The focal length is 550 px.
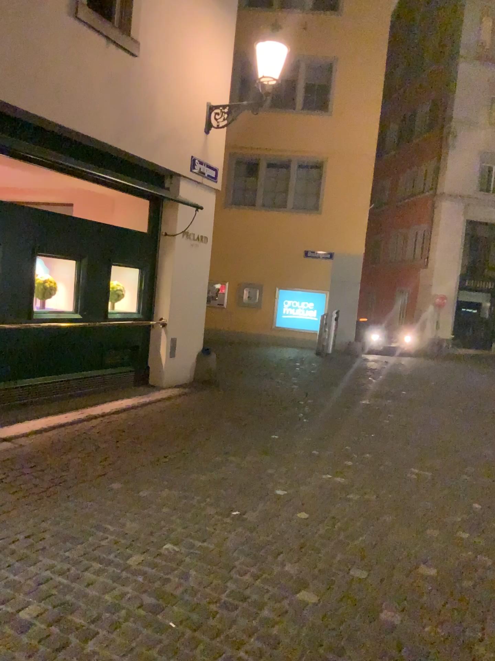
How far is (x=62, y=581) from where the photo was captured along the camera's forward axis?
2.75m

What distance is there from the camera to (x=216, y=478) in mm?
4387

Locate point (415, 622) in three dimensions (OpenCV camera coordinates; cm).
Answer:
(82, 144, 265)

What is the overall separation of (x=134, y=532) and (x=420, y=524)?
1.94 meters

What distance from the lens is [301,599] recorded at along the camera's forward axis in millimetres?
2736

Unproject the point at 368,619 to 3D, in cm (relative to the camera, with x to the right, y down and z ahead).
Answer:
(59, 142, 263)

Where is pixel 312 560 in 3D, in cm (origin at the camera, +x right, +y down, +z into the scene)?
(37, 135, 313)

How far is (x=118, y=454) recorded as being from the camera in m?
4.83

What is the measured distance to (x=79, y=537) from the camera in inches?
127

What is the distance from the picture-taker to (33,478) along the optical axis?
163 inches

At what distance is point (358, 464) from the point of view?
191 inches

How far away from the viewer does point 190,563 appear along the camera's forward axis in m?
2.99

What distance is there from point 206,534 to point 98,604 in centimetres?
91

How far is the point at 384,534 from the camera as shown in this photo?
3564 mm
